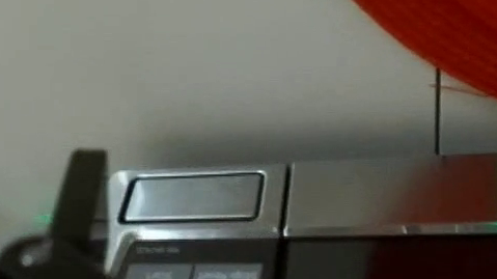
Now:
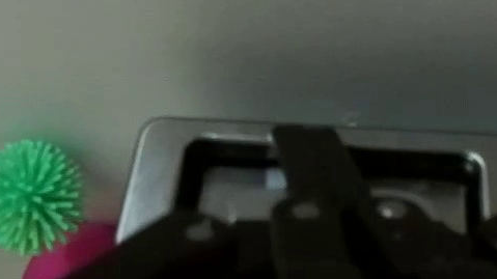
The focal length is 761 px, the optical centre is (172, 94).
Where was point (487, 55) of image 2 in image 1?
[282, 127]
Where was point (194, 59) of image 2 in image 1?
[143, 144]
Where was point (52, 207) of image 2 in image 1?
hidden
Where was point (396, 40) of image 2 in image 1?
[237, 123]
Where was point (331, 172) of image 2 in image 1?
on the gripper
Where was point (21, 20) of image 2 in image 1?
[52, 129]
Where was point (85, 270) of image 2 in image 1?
on the gripper
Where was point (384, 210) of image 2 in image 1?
on the gripper
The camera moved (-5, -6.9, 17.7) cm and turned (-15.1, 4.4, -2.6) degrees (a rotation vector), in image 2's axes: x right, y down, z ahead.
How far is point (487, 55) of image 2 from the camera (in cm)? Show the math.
Same point in image 1: (282, 127)
Lens distortion: small
With the camera's turn undone = (282, 127) rotated by (15.1, -4.4, 2.6) degrees = (227, -72)
Disparity in x = 227 - 487 = -260 px
Pixels from centre = 227 - 172 = 55 px
Depth = (focal length · move right - pixels from centre · move ahead) / disparity = (761 · (-5) - 55 · 17.7) / (-260) = (-3805 - 973.5) / (-260) = -4778.5 / (-260) = 18.4 cm
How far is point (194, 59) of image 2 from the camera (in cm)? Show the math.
Same point in image 1: (143, 144)
Lens distortion: small
With the camera's turn undone = (143, 144) rotated by (15.1, -4.4, 2.6) degrees = (85, -62)
Disparity in y = -62 - 59 = -121 px
Pixels from centre = -62 - 94 = -156 px
Depth = (focal length · move down - pixels from centre · move ahead) / disparity = (761 · (-6.9) - (-156) · 17.7) / (-121) = (-5250.9 - (-2761.2)) / (-121) = -2489.7 / (-121) = 20.6 cm
